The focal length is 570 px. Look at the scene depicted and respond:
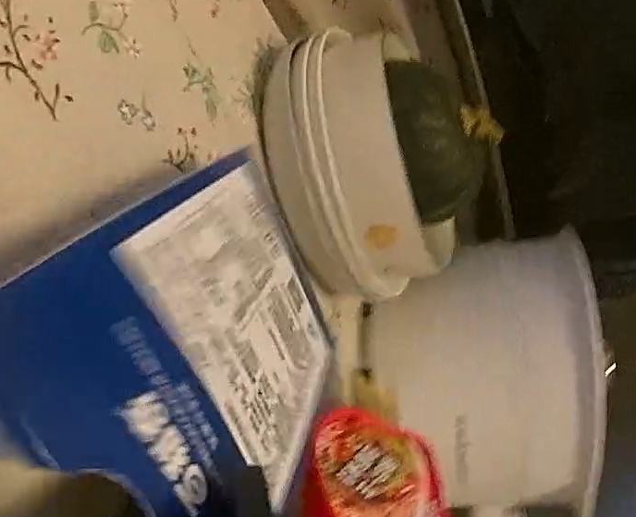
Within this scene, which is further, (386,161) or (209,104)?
(386,161)

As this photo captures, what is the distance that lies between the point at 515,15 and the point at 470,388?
264 millimetres

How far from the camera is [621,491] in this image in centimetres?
62.7

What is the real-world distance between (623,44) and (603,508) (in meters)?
0.55

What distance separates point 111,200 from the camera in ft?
0.58

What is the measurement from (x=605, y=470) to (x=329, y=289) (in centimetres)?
54.2

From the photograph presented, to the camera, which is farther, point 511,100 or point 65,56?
point 511,100

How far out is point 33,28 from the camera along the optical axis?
0.495 feet

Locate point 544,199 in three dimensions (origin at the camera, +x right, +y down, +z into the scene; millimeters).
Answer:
(215, -60, 506)

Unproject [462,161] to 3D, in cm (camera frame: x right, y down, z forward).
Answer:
(8.4, -5.6, 31.7)

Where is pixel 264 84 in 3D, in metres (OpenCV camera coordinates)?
(-0.028, -0.104, 0.330)

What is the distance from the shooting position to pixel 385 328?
1.348 ft

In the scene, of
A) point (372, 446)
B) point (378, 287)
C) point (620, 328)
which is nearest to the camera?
point (372, 446)

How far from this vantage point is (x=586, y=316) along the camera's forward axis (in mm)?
357

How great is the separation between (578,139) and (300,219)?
0.954 ft

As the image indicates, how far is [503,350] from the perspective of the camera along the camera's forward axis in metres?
0.37

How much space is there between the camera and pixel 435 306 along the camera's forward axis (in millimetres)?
405

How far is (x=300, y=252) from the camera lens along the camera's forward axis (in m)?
0.32

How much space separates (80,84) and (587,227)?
1.619 ft

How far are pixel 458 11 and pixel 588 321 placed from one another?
0.745 ft

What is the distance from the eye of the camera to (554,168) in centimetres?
47.7

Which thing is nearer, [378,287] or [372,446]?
[372,446]

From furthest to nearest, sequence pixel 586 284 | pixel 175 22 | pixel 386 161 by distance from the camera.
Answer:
pixel 586 284
pixel 386 161
pixel 175 22
